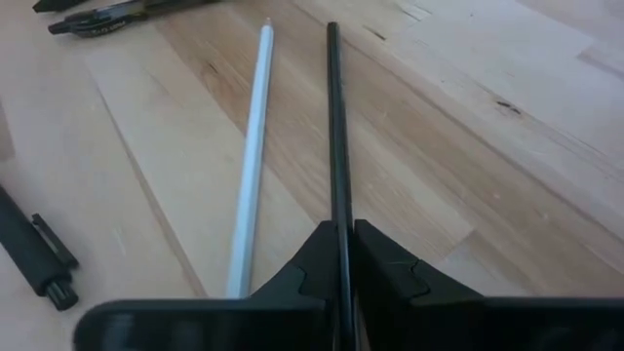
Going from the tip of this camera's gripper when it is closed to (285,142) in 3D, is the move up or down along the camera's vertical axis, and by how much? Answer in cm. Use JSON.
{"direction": "up", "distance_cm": 3.3}

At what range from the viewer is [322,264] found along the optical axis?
0.07 metres

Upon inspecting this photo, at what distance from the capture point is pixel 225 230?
0.12 metres

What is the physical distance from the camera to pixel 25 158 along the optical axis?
0.14 metres

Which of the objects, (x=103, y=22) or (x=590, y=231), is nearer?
(x=590, y=231)

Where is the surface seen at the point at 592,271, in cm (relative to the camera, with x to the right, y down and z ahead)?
(9.0, 3.1, 10.1)

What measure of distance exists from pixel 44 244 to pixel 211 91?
0.303 feet

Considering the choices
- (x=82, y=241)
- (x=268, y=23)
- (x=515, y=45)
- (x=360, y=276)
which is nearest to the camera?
(x=360, y=276)

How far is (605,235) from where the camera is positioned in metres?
0.11

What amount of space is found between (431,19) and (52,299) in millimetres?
211

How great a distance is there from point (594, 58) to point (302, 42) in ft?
0.47

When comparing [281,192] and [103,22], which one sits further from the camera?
[103,22]

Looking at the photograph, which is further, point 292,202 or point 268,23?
point 268,23

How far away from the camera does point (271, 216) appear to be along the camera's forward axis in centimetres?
11.9

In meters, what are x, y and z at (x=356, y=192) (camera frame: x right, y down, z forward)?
(0.017, 0.006, 0.122)

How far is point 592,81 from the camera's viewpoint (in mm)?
144

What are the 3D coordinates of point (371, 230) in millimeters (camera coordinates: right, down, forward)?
(18, 16, 96)

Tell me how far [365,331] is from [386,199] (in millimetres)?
47

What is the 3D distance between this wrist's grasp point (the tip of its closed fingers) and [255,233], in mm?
32

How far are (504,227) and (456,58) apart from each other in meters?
0.09

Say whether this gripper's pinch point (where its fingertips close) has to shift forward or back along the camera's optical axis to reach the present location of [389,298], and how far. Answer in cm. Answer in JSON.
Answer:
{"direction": "back", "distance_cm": 3.8}

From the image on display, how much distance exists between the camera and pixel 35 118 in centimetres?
15.5

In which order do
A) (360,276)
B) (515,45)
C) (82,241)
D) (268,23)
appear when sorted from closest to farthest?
(360,276), (82,241), (515,45), (268,23)

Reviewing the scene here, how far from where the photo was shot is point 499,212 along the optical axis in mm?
114

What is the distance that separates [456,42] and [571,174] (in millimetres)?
86

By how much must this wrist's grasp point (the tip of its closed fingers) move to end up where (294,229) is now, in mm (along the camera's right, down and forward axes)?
(-17, 1, 6)

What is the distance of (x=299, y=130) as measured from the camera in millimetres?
140
